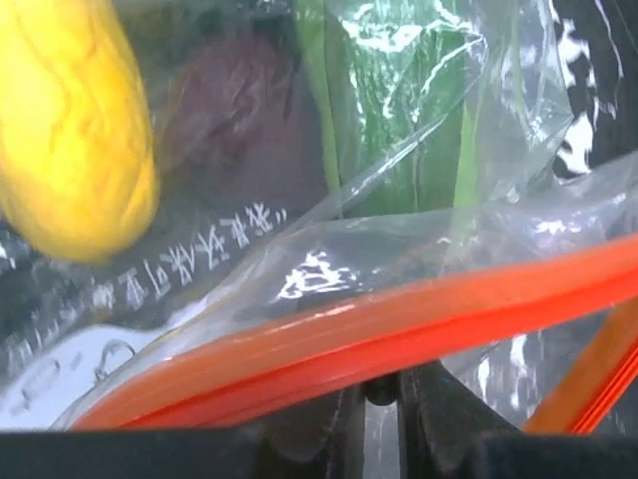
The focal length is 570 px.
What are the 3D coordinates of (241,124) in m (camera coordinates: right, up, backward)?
(-0.025, 0.038, -0.197)

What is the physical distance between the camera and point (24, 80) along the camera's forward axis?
14.4 centimetres

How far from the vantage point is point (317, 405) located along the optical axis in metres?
0.088

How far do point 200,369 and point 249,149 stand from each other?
0.114 metres

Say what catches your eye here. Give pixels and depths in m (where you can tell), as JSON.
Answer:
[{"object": "green cucumber", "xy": [388, 63]}, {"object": "purple eggplant", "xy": [225, 102], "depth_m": 0.196}]

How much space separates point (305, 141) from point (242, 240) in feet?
0.130

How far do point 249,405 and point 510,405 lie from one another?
14.6cm

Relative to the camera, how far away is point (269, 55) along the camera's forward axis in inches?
7.70

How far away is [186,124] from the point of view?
0.194 metres

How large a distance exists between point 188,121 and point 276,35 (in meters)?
0.041

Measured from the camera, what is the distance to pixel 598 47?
0.693ft

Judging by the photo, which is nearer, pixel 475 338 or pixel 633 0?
pixel 475 338

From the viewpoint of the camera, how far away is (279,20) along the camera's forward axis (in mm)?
193

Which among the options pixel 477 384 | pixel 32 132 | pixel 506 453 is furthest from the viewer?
pixel 477 384

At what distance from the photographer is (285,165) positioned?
0.649 ft

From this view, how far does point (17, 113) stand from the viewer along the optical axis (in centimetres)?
14.5

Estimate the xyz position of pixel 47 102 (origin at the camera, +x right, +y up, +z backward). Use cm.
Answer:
(-6.4, 3.2, -14.5)

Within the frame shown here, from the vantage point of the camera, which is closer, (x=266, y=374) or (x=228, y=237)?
(x=266, y=374)
